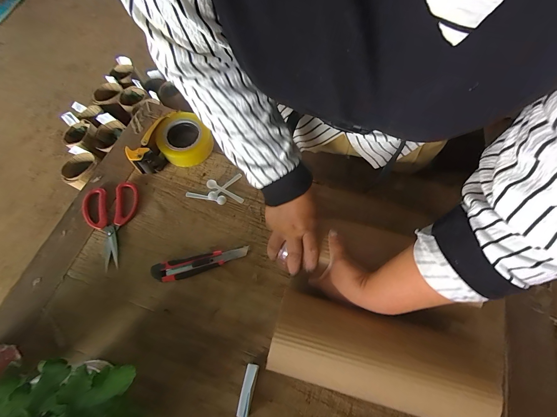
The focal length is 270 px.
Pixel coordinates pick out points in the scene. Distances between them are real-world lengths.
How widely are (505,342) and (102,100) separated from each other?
1.530 meters

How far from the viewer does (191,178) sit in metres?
0.615

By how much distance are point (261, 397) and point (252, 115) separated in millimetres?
446

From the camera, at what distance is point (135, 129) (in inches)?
26.29

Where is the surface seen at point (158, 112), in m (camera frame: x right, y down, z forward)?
(-0.311, -0.251, 0.690)

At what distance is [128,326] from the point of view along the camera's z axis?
486 millimetres

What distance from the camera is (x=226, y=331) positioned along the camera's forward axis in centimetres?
48.6

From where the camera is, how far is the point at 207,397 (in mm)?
441

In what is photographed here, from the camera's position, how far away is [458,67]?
162mm

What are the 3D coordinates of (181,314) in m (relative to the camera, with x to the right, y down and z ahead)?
(-0.182, 0.199, 0.499)

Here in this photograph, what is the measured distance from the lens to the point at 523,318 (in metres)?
0.504

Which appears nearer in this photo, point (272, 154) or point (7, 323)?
point (272, 154)

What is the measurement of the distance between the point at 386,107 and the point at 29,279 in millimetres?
664

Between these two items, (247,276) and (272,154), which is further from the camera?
(247,276)

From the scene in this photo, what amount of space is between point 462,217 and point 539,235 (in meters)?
0.065

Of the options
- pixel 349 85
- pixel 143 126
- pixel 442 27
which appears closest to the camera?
pixel 442 27

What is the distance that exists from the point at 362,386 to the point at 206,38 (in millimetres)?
448

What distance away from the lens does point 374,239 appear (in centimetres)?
42.1

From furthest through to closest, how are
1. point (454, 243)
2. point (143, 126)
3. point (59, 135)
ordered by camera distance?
point (59, 135)
point (143, 126)
point (454, 243)

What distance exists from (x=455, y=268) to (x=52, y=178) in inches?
70.90

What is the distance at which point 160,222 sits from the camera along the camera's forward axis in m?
0.575

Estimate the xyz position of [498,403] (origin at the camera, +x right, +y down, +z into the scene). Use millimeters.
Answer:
(269, 239, 325)

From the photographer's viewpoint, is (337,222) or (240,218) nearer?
(337,222)
